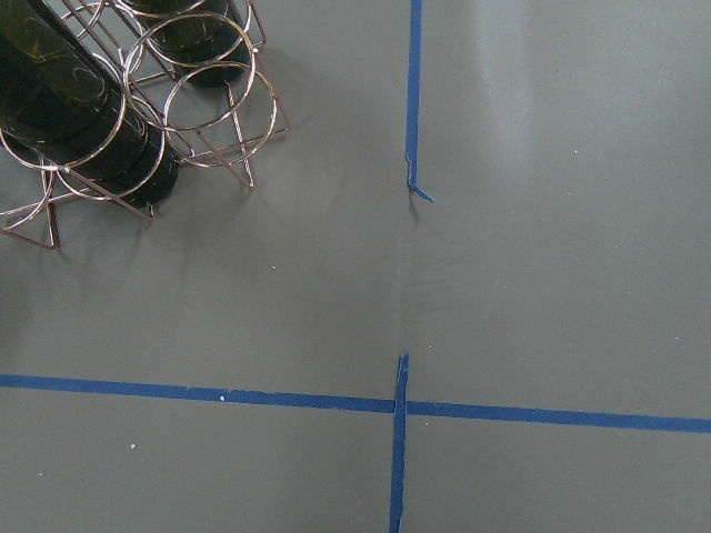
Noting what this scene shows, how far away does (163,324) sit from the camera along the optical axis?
41.5 centimetres

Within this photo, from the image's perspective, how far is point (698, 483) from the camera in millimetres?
365

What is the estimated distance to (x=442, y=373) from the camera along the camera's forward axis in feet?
1.287

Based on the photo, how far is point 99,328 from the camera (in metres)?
0.418

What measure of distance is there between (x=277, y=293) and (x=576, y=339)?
0.764ft

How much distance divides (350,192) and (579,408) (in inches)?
9.49

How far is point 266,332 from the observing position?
0.408 metres

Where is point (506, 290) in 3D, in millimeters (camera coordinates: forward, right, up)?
(402, 116, -16)

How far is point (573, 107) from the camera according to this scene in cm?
42.8

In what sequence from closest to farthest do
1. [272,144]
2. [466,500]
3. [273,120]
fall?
1. [466,500]
2. [273,120]
3. [272,144]

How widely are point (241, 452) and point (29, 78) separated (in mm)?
282

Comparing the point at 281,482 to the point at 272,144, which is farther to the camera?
the point at 272,144

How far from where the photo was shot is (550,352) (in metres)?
0.390

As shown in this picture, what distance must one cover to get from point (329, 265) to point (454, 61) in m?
0.207

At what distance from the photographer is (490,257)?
408mm

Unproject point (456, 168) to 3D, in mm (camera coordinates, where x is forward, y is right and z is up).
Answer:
(424, 82, 83)

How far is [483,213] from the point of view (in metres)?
0.415

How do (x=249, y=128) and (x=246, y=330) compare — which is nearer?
(x=246, y=330)

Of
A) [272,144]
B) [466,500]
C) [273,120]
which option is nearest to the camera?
[466,500]

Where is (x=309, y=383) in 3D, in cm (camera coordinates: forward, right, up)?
(39.8, -3.6, -8.8)

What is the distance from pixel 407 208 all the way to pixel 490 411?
0.170m

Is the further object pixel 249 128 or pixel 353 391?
pixel 249 128

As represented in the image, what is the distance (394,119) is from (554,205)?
0.149 m
